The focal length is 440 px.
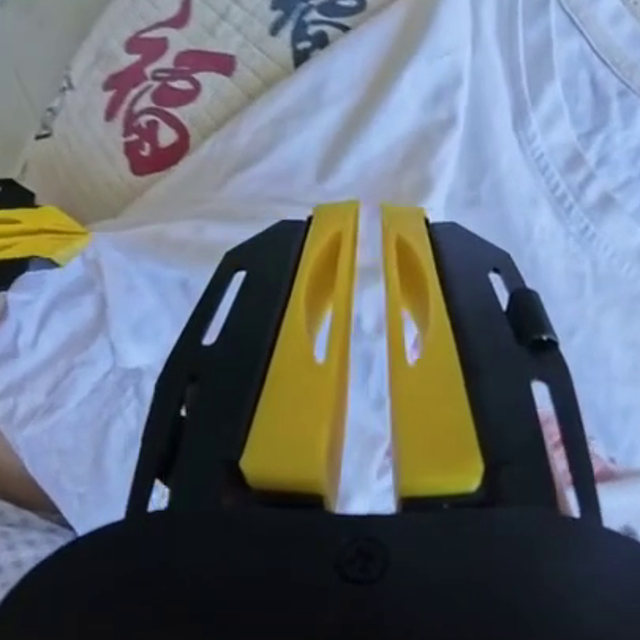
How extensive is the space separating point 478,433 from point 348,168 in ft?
0.577

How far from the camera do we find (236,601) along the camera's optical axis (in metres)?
0.050

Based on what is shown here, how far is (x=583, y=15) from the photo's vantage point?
0.148 m

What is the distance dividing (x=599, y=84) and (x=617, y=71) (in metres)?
0.011

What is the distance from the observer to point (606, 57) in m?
0.149

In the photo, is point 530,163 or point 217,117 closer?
point 530,163

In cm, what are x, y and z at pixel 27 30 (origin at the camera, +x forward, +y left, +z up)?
(105.1, 98.1, 84.8)

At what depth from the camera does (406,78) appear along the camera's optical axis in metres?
0.192

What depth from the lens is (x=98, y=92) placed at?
0.290 meters

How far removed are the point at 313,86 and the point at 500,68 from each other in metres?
0.100

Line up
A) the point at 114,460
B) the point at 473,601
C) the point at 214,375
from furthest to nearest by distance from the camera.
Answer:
the point at 114,460 > the point at 214,375 > the point at 473,601

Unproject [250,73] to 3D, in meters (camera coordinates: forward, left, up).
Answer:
(0.234, 0.045, 0.143)

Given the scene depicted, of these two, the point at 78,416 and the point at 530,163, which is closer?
the point at 530,163

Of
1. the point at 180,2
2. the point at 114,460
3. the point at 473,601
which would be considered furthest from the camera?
the point at 114,460

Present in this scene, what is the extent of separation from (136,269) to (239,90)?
138 millimetres

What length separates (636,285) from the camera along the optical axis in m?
0.164

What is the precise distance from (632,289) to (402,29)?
171 mm

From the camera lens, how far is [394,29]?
0.190 m

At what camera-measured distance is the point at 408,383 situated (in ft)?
0.245

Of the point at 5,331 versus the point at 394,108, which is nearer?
the point at 394,108

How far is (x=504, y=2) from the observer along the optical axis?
16.3 centimetres

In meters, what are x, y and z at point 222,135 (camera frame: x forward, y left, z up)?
(0.247, 0.061, 0.108)

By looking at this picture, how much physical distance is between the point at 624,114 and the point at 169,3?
30.0cm
